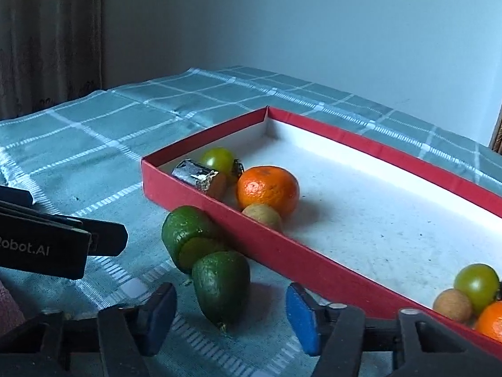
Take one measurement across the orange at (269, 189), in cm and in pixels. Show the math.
True span ≈ 4.5 cm
Edge pixels: (237, 182), (299, 196)
Apparent span = sqrt((299 - 237)^2 + (196 - 182)^2) = 64 px
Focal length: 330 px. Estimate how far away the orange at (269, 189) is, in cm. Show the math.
Distance = focal length * true span / apparent span = 330 * 4.5 / 64 = 23.2 cm
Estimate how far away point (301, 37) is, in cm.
77.7
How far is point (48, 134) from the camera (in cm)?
35.5
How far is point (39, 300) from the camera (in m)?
0.166
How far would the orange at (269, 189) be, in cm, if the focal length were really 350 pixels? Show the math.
Distance = focal length * true span / apparent span = 350 * 4.5 / 64 = 24.6 cm
